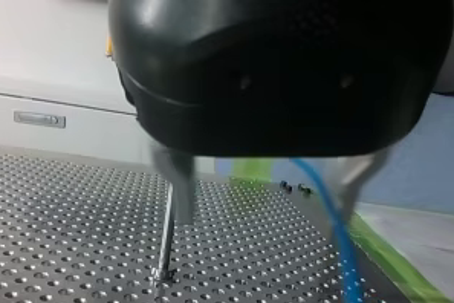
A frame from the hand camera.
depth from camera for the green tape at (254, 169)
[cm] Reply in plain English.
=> Somewhere near 76.5 cm.
